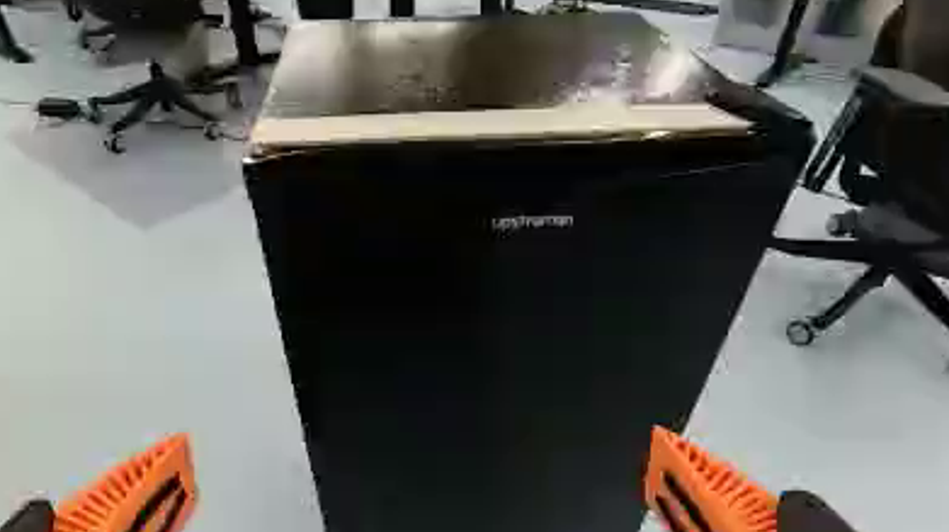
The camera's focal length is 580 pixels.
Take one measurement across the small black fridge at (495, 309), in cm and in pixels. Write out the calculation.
True span ≈ 45.1 cm
Edge pixels: (278, 318), (738, 301)
Span in pixels = sqrt((738 - 278)^2 + (318 - 301)^2) = 460 px
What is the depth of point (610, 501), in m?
0.795
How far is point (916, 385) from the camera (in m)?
1.321
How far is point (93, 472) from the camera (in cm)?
115.9
